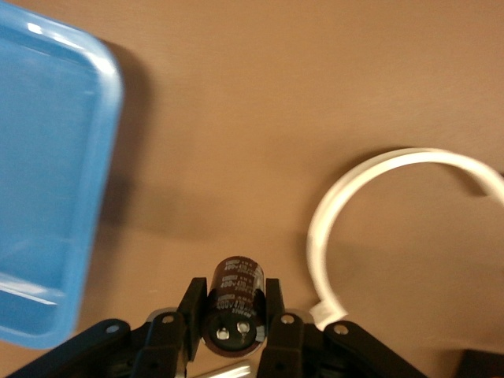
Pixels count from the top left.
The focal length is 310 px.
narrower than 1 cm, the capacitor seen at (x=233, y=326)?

no

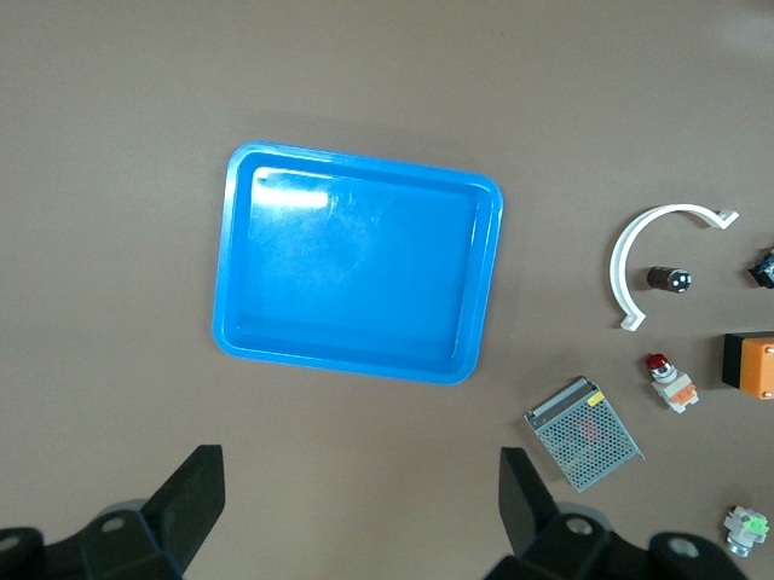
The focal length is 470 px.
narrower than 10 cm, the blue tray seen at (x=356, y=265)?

no

